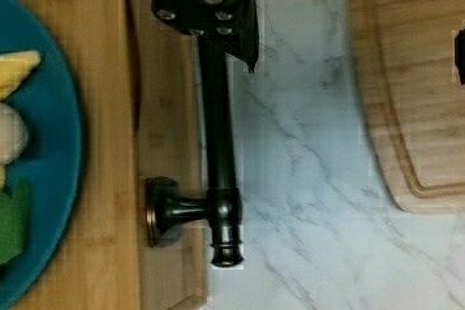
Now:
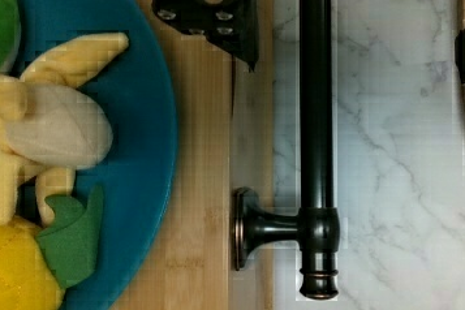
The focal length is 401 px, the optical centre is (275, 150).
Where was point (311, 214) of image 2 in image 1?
[217, 194]
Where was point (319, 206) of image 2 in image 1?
[223, 187]
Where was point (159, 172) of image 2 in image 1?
[69, 165]
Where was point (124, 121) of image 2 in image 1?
[42, 125]
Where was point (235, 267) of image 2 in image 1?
[149, 244]
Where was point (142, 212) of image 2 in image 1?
[58, 200]
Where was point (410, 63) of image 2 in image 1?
[313, 61]
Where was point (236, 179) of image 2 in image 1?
[148, 169]
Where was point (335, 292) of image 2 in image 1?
[241, 260]
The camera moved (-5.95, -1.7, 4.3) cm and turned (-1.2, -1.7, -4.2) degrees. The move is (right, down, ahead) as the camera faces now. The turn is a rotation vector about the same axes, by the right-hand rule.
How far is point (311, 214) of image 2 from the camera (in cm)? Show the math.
Match in image 1: (217, 194)
Lens distortion: small
Without the rotation = (217, 194) rotated by (1.2, 1.7, 4.2) degrees = (226, 181)
Parallax in x = 226 - 311 = -85 px
Pixels from centre = 226 - 275 = -49 px
Depth = (focal length * move right - pixels from centre * move ahead) / parallax = (401 * (-5.95) - (-49) * 4.3) / (-85) = (-2385.95 - (-210.7)) / (-85) = -2175.25 / (-85) = 25.6 cm
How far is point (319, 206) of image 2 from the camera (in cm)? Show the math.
Match in image 1: (223, 187)
Lens distortion: small
Without the rotation = (223, 187) rotated by (1.2, 1.7, 4.2) degrees = (233, 175)
Parallax in x = 233 - 319 = -86 px
Pixels from centre = 233 - 275 = -42 px
Depth = (focal length * move right - pixels from centre * move ahead) / parallax = (401 * (-5.95) - (-42) * 4.3) / (-86) = (-2385.95 - (-180.6)) / (-86) = -2205.35 / (-86) = 25.6 cm
